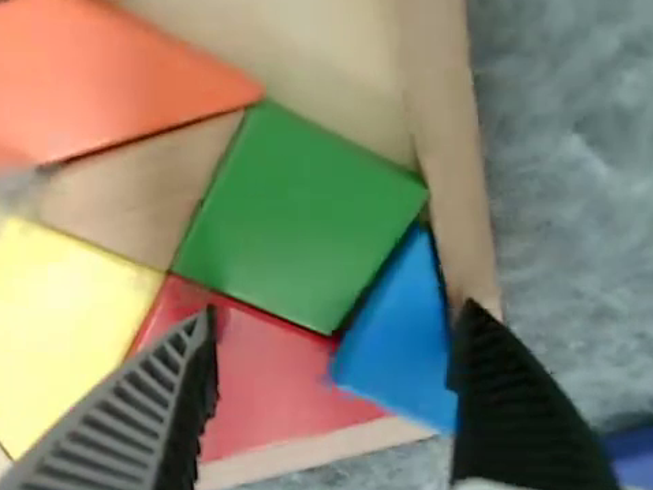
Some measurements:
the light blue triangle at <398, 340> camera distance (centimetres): 12.2
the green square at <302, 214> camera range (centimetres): 11.2
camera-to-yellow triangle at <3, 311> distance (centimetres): 11.7
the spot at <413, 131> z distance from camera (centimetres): 11.0
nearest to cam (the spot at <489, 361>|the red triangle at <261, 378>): spot at <489, 361>
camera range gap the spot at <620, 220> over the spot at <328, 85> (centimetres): 2.3
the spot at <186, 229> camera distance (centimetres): 11.3
